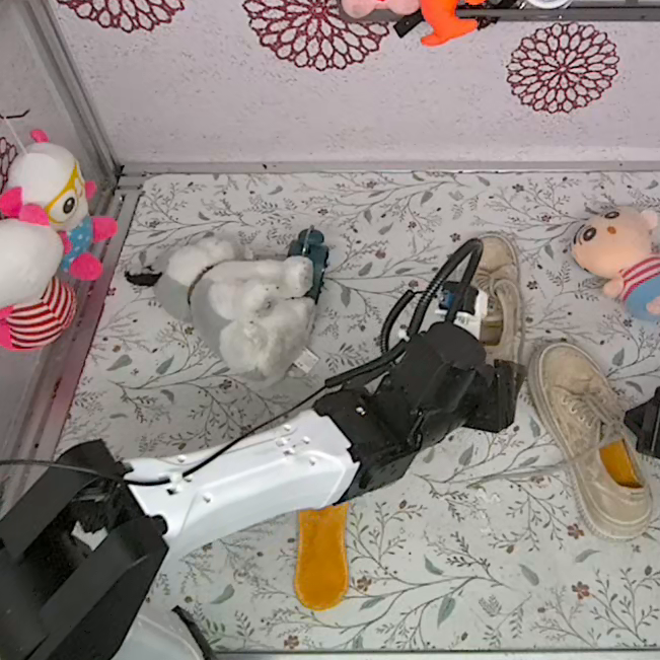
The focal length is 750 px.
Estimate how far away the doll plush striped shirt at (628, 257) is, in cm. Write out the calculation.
Actual span ≈ 14.4 cm
Endpoints: (628, 206), (628, 308)
Span in the image = 308 - 206 = 102 px
Depth = focal length × actual span / span in the image = 750 × 14.4 / 102 = 105.9 cm
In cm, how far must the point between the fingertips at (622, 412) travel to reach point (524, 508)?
17.9
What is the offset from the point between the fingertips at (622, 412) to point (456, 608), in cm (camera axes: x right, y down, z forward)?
-17.8, 21.5, 0.8
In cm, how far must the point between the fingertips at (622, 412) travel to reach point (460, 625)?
28.7
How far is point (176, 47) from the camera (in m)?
1.102
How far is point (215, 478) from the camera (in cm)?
50.4
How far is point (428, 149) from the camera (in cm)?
126.3
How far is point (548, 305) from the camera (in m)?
1.073
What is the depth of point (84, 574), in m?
0.430
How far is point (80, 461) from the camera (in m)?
0.462
